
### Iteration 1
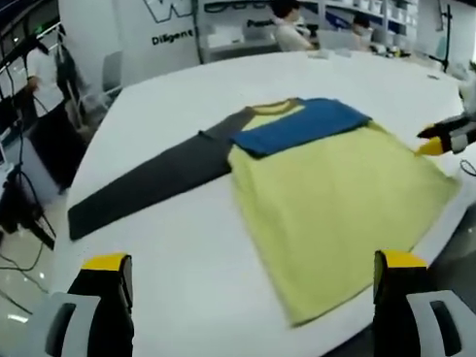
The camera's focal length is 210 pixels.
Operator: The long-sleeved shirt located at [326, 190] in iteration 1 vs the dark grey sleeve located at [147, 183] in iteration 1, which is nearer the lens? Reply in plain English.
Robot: Between the dark grey sleeve located at [147, 183] in iteration 1 and the long-sleeved shirt located at [326, 190] in iteration 1, the nearer to the camera turns out to be the long-sleeved shirt.
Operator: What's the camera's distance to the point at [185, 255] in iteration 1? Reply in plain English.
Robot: The range from the camera to the point at [185, 255] in iteration 1 is 9.1 in.

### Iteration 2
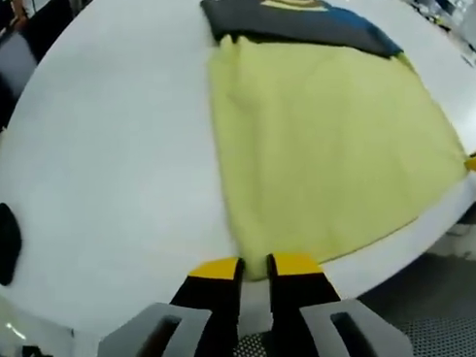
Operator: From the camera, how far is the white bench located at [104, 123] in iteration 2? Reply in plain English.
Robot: Measured from the camera, the white bench located at [104, 123] in iteration 2 is 6.3 in away.
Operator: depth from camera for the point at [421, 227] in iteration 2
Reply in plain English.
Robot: From the lens, the point at [421, 227] in iteration 2 is about 5.3 in away.

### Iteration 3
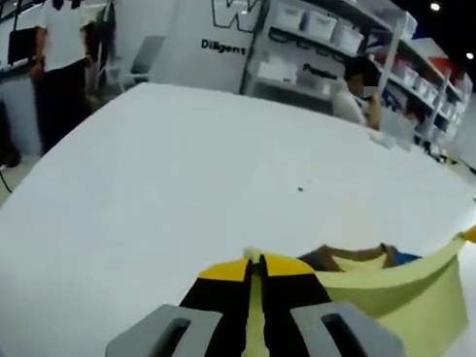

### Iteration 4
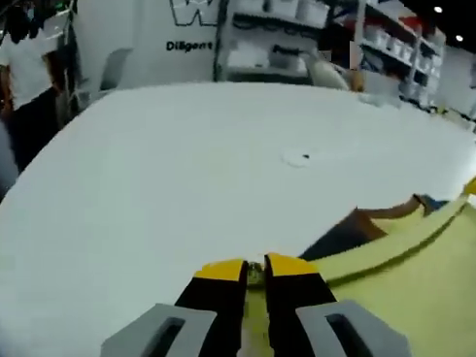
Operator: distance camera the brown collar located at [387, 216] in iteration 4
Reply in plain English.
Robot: The brown collar located at [387, 216] in iteration 4 lies at roughly 7.1 in from the camera.

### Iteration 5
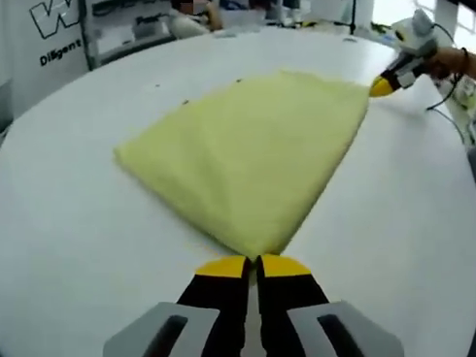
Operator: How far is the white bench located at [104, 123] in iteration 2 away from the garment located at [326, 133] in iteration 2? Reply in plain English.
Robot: Straight-line distance, the white bench located at [104, 123] in iteration 2 to the garment located at [326, 133] in iteration 2: 8.1 in.
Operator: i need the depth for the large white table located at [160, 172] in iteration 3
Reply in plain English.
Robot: The photo places the large white table located at [160, 172] in iteration 3 at a depth of 12.3 in.
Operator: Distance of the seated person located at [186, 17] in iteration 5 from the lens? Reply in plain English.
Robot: The distance from the camera to the seated person located at [186, 17] in iteration 5 is 42.1 in.
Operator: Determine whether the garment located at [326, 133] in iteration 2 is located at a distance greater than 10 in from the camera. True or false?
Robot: false
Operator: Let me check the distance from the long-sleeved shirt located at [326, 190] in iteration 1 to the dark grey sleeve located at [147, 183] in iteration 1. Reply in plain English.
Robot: The vector from the long-sleeved shirt located at [326, 190] in iteration 1 to the dark grey sleeve located at [147, 183] in iteration 1 has a length of 11.3 in.
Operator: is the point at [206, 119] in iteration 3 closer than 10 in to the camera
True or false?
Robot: false
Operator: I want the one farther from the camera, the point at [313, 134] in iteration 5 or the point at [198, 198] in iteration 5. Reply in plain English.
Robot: Between the point at [313, 134] in iteration 5 and the point at [198, 198] in iteration 5, the one lying at greater depth is the point at [313, 134] in iteration 5.
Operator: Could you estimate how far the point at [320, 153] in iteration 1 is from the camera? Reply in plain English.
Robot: The camera is separated from the point at [320, 153] in iteration 1 by 13.0 in.
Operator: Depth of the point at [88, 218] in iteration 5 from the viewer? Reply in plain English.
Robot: The photo places the point at [88, 218] in iteration 5 at a depth of 6.4 in.
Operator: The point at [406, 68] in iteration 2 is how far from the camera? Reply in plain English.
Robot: Looking through the camera, the point at [406, 68] in iteration 2 is about 9.0 in away.
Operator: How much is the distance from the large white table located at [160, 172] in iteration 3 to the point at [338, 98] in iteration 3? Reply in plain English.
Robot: The distance separating the large white table located at [160, 172] in iteration 3 and the point at [338, 98] in iteration 3 is roughly 51.2 in.
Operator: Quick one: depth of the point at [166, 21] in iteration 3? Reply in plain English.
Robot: The camera sees the point at [166, 21] in iteration 3 at a depth of 60.3 in.
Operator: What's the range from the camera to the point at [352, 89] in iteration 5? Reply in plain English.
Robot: Measured from the camera, the point at [352, 89] in iteration 5 is 12.4 in away.
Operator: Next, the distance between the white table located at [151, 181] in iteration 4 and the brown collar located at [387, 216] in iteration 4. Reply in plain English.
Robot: The distance from the white table located at [151, 181] in iteration 4 to the brown collar located at [387, 216] in iteration 4 is 10.6 in.
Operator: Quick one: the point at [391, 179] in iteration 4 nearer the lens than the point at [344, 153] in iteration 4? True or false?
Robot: true
